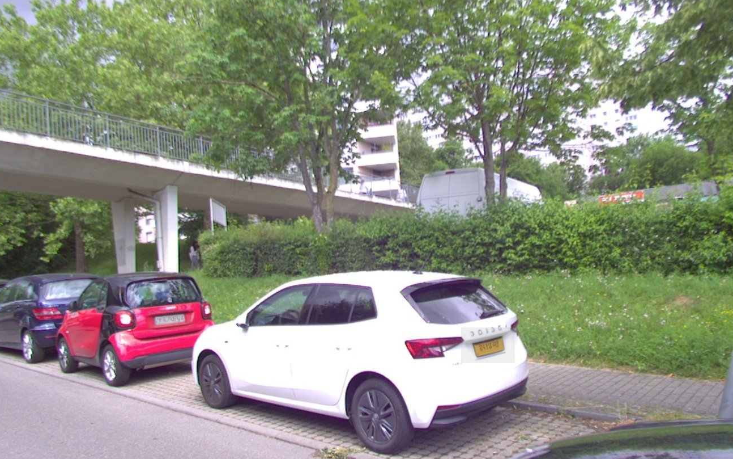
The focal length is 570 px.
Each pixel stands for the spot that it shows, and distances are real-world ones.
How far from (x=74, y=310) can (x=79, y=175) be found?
1271 cm

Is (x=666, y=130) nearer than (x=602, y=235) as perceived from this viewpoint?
No

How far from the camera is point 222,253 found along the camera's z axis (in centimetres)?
1712

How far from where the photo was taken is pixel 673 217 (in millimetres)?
9825

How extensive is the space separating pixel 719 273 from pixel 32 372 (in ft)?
37.8

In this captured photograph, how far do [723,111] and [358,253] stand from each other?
9.60 metres

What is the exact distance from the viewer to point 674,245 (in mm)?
9805

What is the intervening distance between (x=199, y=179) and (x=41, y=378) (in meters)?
15.0

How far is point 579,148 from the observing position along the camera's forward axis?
12.7 metres

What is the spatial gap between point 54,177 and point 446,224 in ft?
46.7

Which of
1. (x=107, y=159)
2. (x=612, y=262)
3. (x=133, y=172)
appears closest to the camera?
(x=612, y=262)

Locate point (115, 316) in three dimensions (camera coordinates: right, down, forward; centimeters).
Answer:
(-350, 118, 788)

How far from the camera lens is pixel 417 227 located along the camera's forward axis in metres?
13.0

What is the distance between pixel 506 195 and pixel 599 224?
258 centimetres

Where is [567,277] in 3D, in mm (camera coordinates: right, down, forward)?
(3755, 869, 10457)

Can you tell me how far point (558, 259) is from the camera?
11121 millimetres

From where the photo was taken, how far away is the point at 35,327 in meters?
10.2

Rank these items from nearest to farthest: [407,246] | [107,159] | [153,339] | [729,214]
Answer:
[153,339] → [729,214] → [407,246] → [107,159]

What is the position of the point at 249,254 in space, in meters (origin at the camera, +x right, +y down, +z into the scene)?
(-3.36, 0.71, 16.33)

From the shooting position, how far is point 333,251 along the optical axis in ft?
47.1

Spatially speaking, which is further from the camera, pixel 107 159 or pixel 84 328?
pixel 107 159

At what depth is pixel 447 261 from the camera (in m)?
12.6
